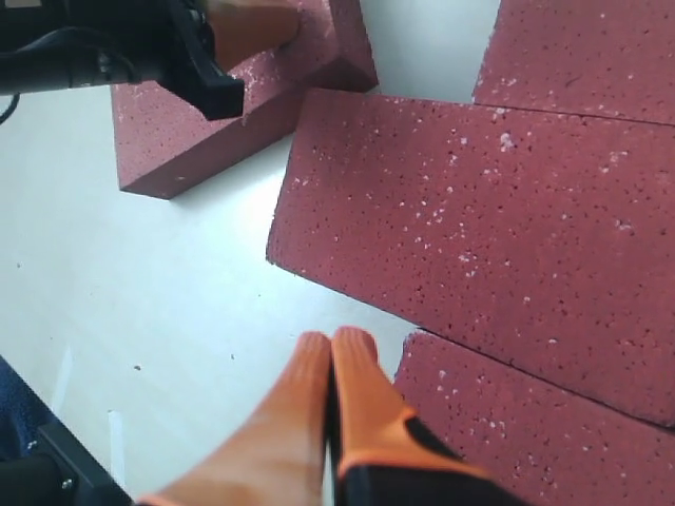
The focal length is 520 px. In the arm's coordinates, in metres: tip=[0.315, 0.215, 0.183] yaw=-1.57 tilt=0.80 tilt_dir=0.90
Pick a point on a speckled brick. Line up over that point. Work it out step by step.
Speckled brick: pixel (512, 231)
Where the gripper would land: (532, 332)
Error right in the image ≈ -0.009 m
Error up in the image ≈ 0.046 m
Image right, in the arm's axes = (cos(yaw), sin(yaw)) = (cos(-1.57), sin(-1.57)) = (0.001, -1.000)
Image up, in the arm's axes = (-sin(yaw), cos(yaw)) = (1.000, 0.001)
Move = error right × image right + error up × image up = -0.009 × (0.001, -1.000) + 0.046 × (1.000, 0.001) = (0.046, 0.009) m
Goal = tip + move = (0.315, 0.215) + (0.046, 0.009) = (0.361, 0.224) m
Length of the move = √(0.046² + 0.009²) = 0.047 m
Lined up already (within 0.02 m)? 0.047 ≥ 0.02, so no
